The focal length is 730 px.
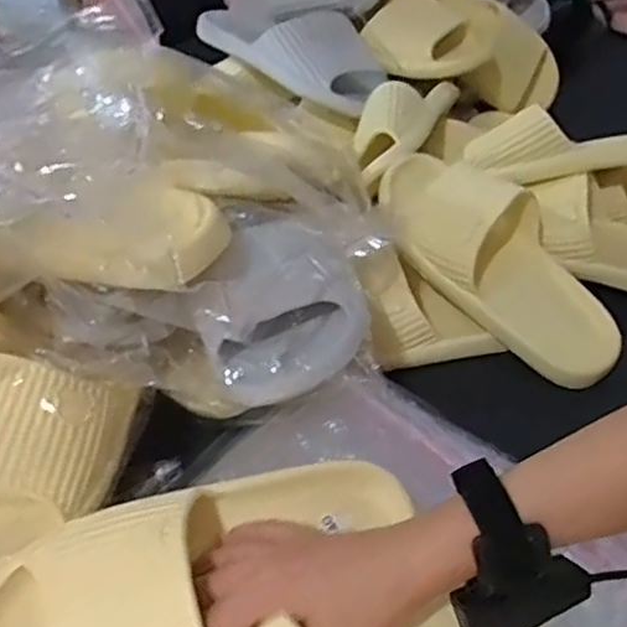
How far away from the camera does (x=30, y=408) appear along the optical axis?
0.44 metres

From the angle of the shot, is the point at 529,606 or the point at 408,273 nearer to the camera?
the point at 529,606

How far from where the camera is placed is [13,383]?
446 mm

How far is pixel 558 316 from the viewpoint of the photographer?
23.73 inches

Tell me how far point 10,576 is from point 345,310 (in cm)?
25.8

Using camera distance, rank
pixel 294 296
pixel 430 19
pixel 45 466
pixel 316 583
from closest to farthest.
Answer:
pixel 316 583, pixel 45 466, pixel 294 296, pixel 430 19

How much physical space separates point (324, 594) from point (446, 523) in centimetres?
6.9

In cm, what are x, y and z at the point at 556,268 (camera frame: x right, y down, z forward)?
(21.5, -3.9, 63.1)

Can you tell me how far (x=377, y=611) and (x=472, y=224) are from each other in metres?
0.36

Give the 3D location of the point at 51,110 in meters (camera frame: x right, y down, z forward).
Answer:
(-0.164, -0.127, 0.496)

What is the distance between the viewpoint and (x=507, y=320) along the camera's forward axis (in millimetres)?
598

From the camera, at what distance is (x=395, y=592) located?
338mm

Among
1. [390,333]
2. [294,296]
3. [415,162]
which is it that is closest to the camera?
[294,296]

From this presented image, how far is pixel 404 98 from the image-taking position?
2.504 ft

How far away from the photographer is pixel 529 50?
0.99 metres

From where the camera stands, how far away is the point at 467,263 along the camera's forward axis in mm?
600

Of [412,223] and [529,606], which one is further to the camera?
[412,223]

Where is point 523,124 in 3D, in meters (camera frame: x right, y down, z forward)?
(0.200, -0.178, 0.694)

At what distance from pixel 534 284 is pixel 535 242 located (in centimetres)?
4.3

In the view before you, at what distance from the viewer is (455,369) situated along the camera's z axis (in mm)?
647

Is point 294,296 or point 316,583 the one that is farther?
point 294,296

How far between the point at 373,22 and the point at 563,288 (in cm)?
44.8

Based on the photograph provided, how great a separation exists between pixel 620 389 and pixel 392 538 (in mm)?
330
